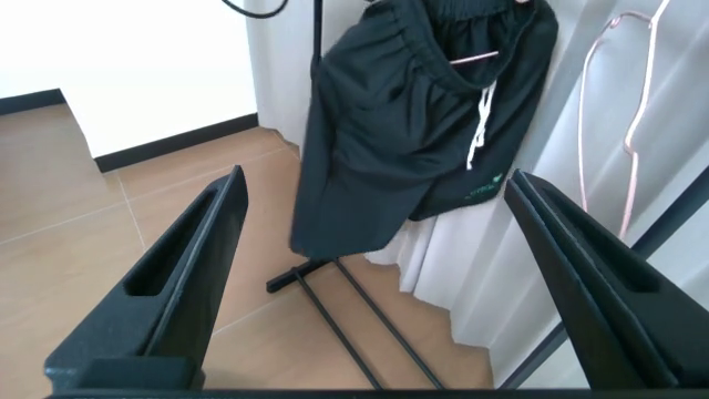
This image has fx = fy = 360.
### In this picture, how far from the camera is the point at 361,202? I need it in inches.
29.1

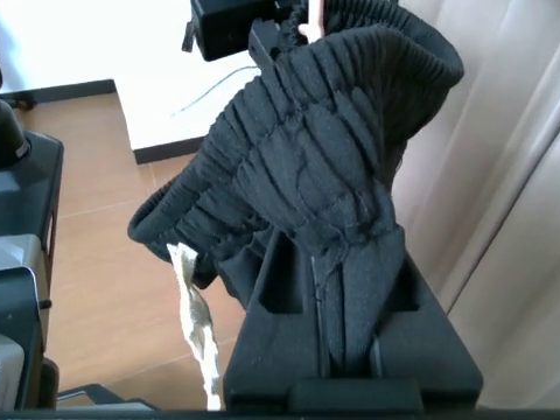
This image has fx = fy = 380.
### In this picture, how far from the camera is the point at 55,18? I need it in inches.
77.5

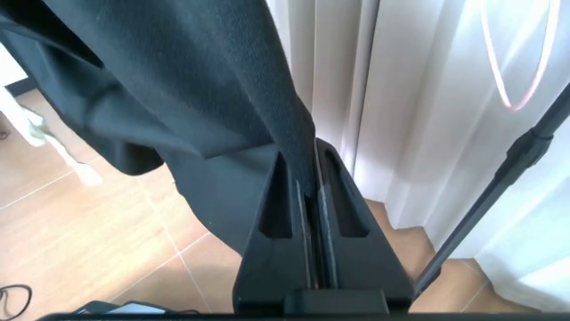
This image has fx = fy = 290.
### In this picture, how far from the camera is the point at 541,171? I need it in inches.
25.2

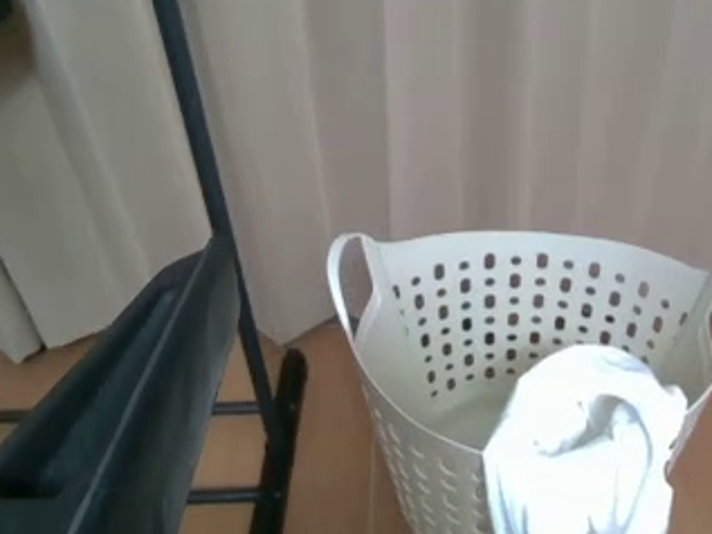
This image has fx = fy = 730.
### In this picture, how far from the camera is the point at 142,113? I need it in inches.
41.9

